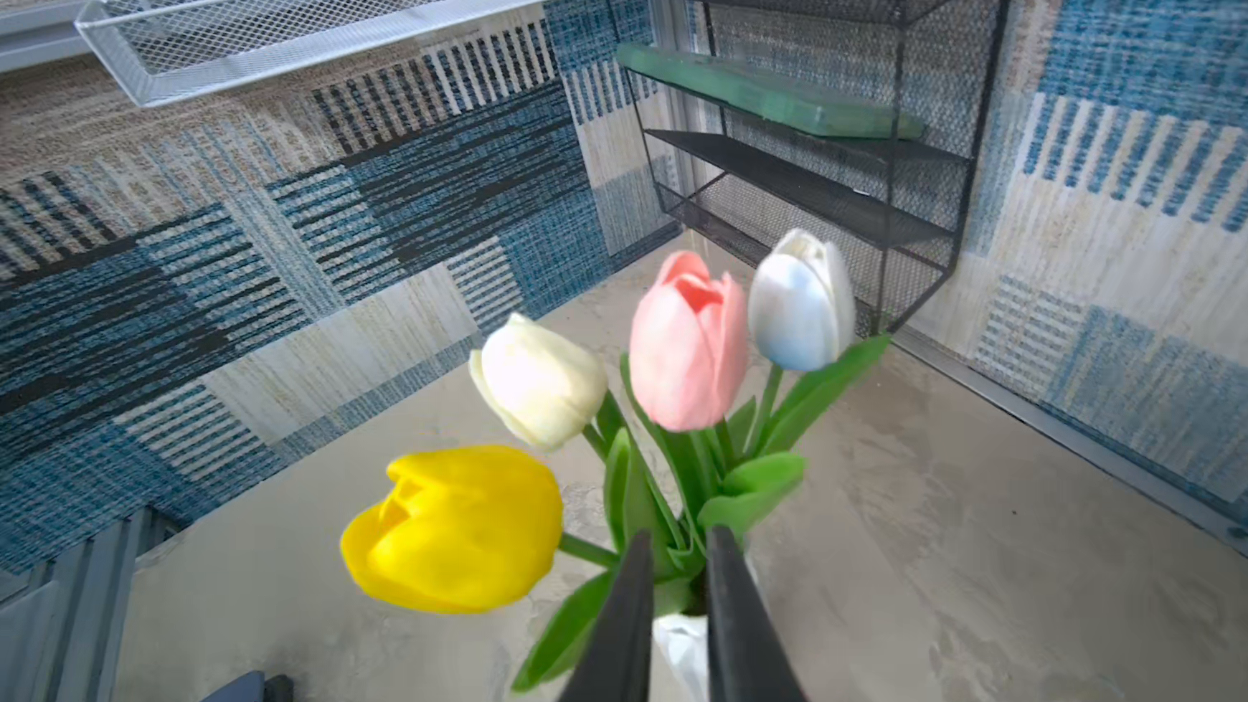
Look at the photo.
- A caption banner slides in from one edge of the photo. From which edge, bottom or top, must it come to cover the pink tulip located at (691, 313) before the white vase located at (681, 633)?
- top
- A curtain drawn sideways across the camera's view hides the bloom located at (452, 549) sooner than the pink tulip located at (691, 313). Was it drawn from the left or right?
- left
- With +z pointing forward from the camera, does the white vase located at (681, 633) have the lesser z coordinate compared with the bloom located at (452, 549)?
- no
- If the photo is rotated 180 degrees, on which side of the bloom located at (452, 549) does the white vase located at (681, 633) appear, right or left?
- left
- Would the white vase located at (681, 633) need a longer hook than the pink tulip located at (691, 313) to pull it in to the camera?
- yes
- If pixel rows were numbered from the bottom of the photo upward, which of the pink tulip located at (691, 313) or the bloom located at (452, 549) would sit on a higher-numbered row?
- the pink tulip
